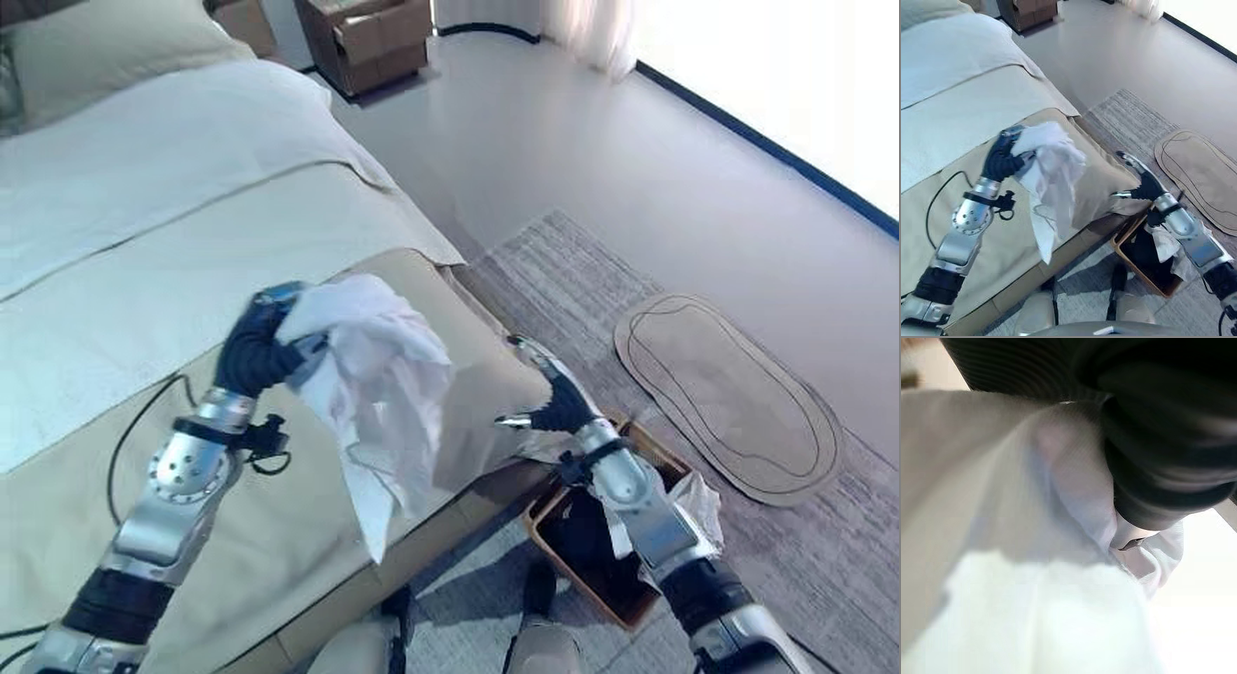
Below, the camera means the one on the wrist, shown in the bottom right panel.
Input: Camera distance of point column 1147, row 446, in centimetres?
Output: ~6.5 cm.
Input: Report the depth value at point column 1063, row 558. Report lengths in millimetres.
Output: ~79 mm.
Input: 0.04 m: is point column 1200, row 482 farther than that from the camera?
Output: Yes.
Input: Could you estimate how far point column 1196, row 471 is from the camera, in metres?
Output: ~0.065 m.
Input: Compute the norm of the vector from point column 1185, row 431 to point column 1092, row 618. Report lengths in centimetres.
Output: ~6.4 cm.
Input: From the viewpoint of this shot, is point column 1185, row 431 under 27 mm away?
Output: No.
